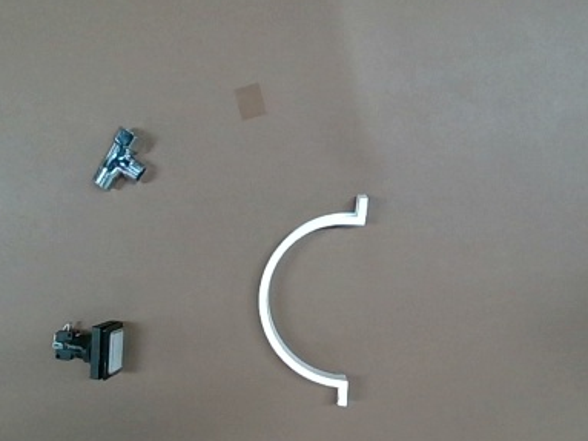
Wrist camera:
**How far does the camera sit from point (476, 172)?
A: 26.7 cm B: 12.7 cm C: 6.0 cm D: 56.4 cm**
D

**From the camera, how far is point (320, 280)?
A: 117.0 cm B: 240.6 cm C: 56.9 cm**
C

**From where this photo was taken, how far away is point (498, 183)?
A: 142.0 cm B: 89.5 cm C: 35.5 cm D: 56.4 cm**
D

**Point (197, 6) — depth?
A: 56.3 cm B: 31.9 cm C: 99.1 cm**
A

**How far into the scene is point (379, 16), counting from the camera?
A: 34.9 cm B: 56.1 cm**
B

